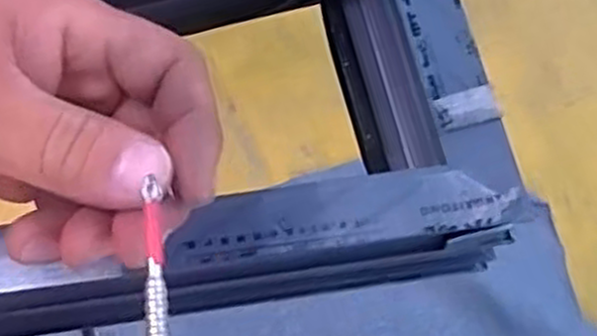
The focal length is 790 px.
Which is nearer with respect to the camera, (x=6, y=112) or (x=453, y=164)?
(x=6, y=112)

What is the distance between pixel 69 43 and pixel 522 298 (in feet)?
3.615

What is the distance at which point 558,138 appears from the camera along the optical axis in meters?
1.415

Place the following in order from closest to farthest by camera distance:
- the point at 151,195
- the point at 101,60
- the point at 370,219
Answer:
the point at 151,195 → the point at 101,60 → the point at 370,219

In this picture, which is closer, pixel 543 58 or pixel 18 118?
pixel 18 118

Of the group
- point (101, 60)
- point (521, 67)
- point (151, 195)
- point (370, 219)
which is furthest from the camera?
point (521, 67)

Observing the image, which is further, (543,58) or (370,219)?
(543,58)

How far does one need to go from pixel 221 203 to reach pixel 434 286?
1.027 meters

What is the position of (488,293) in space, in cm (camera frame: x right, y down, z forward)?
(30.5, 20.2, 125.1)

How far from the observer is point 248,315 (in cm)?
133.9

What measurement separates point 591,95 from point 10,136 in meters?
1.368

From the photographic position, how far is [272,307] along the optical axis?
4.402ft

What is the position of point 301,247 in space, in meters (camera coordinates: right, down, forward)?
(0.001, 0.030, 0.298)

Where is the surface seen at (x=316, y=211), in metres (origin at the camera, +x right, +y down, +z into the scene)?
(0.007, 0.016, 0.299)

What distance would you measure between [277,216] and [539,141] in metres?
1.204

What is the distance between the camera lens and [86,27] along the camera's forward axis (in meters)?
0.239

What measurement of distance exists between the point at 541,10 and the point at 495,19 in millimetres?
94

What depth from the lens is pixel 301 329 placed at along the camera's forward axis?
1.341 m

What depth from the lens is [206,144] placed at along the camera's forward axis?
0.781 ft

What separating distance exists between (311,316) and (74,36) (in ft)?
3.732

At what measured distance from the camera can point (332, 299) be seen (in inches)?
52.14

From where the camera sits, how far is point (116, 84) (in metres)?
0.252

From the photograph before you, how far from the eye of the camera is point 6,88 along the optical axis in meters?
0.227
